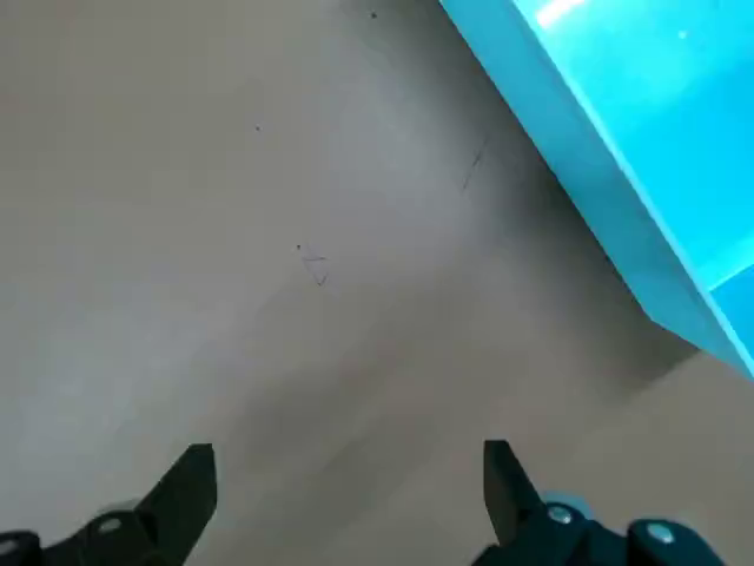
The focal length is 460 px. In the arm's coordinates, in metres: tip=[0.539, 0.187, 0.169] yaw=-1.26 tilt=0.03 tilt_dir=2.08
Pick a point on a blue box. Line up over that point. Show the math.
Blue box: pixel (613, 178)
Spot straight below the gripper: (374, 335)
Offset right in the picture ≈ 0.119 m
Offset up in the picture ≈ 0.096 m
Picture right, in the arm's axes = (cos(yaw), sin(yaw)) = (cos(-1.26), sin(-1.26)) = (0.306, -0.952)
Picture up, in the arm's axes = (-sin(yaw), cos(yaw)) = (0.952, 0.306)
Move = offset right × picture right + offset up × picture up = 0.119 × (0.306, -0.952) + 0.096 × (0.952, 0.306) = (0.128, -0.084) m
Goal = tip + move = (0.539, 0.187) + (0.128, -0.084) = (0.667, 0.103) m
Length of the move = √(0.128² + (-0.084)²) = 0.153 m
Lined up to begin with (within 0.02 m)? 0.153 ≥ 0.02, so no
